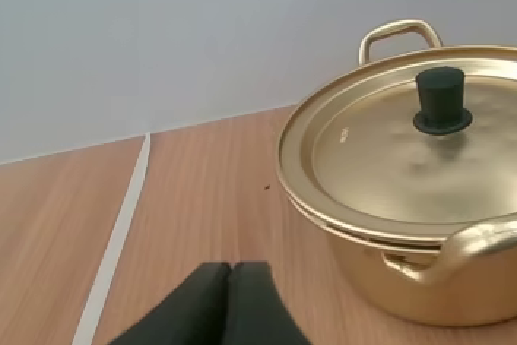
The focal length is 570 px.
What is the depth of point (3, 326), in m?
0.34
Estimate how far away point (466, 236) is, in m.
0.19
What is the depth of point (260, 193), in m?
0.40
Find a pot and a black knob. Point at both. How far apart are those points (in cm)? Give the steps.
Pot: at (457, 173), depth ≈ 24.8 cm
Black knob: at (441, 85), depth ≈ 26.0 cm
Difference across the image ≈ 4.0 cm
Depth difference = 26.0 − 24.8 = 1.2 cm
Straight-line distance = √(difference across the image² + depth difference²) = √(4.0² + 1.2²) = 4.2 cm
